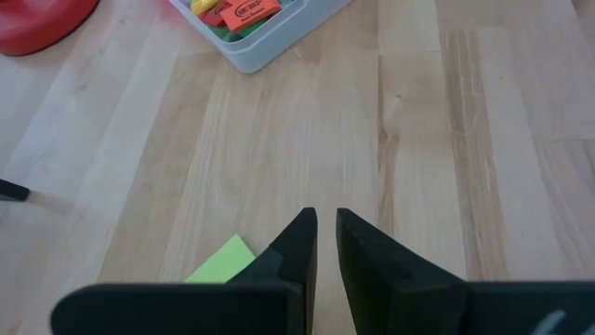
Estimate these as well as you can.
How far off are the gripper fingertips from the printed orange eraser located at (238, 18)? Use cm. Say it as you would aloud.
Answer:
twenty-two centimetres
